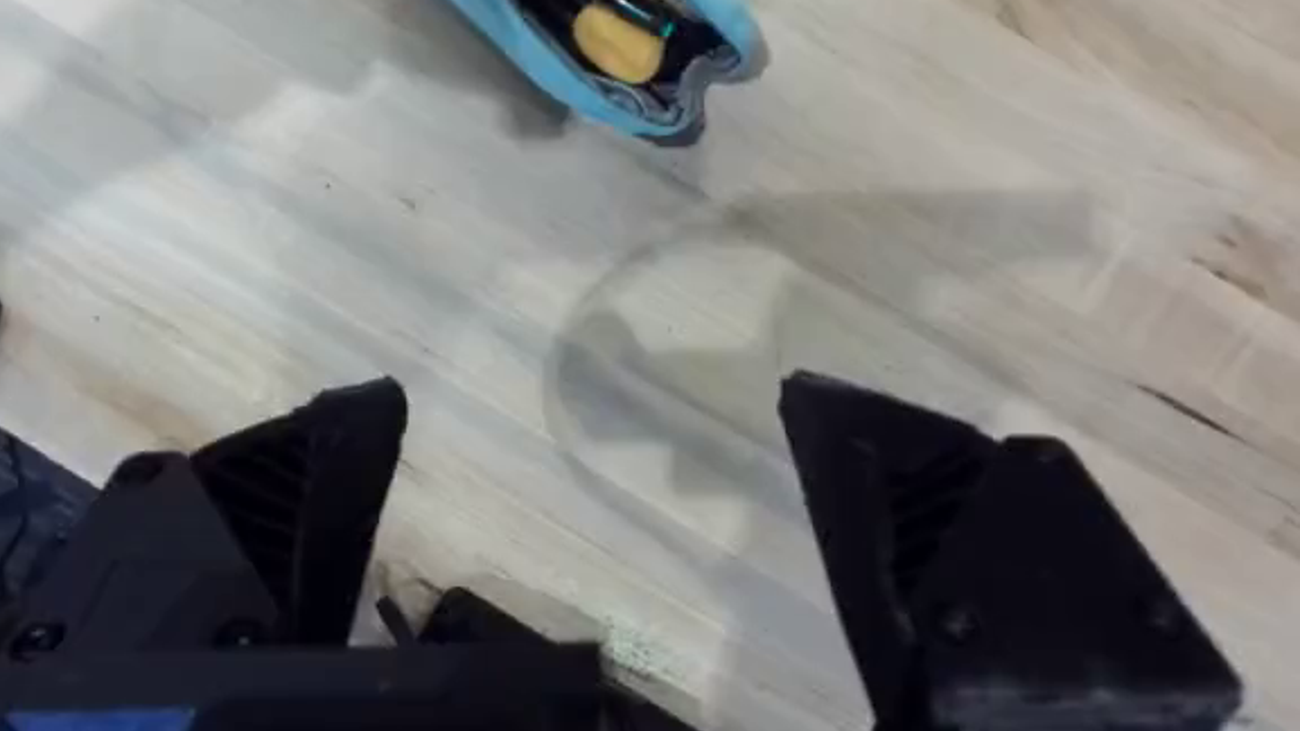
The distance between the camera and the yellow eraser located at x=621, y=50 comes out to 37 centimetres.
